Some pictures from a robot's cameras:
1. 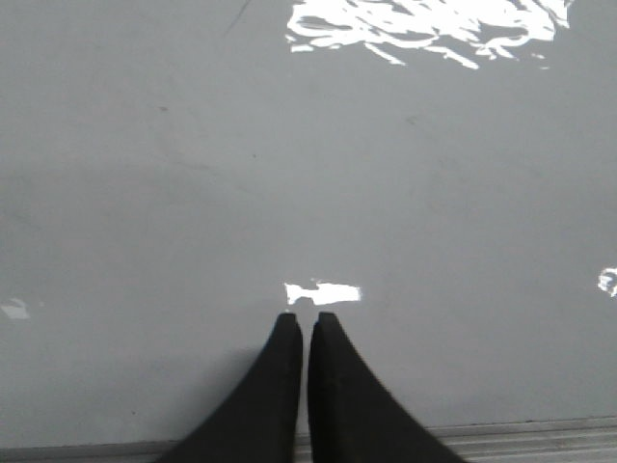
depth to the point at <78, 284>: 0.129 m
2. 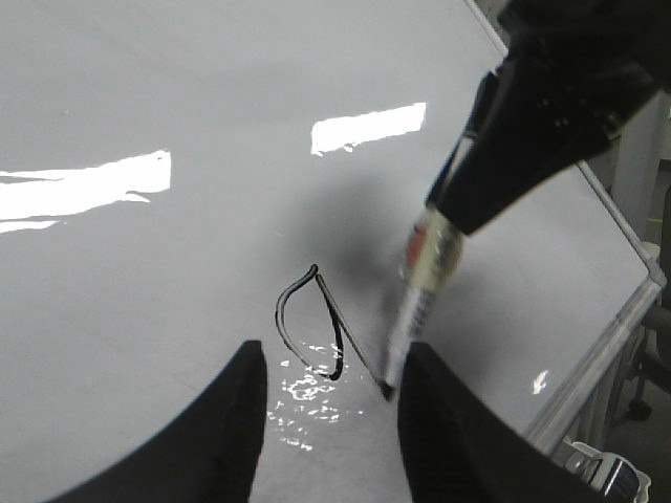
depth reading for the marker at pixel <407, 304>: 0.256 m
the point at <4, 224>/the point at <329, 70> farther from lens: the point at <329, 70>
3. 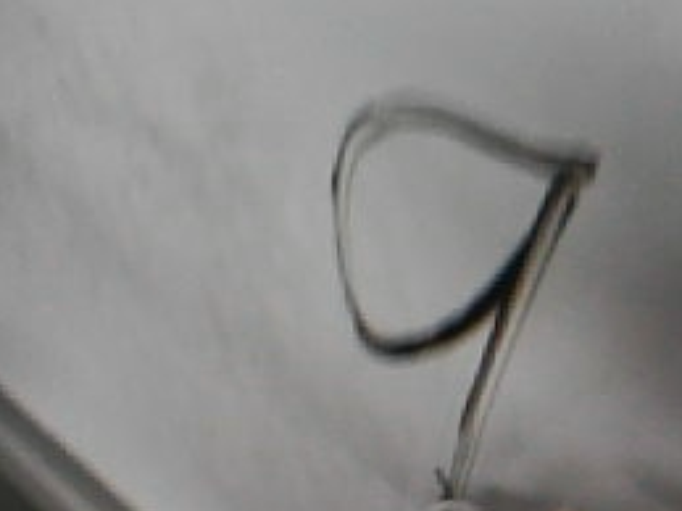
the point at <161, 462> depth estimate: 0.258 m
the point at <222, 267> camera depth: 0.227 m
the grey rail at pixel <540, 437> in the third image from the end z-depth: 0.138 m
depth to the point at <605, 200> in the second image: 0.560 m
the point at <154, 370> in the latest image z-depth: 0.250 m
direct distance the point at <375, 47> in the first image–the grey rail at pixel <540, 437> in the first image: 0.128 m
